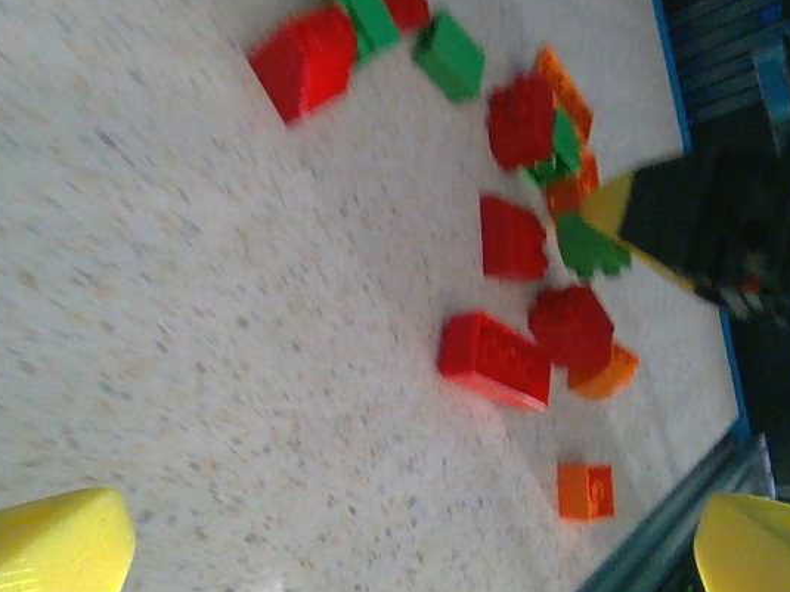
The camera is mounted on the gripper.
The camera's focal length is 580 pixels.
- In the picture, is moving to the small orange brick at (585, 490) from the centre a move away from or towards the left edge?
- away from
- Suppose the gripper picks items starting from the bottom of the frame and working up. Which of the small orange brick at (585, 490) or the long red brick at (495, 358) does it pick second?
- the long red brick
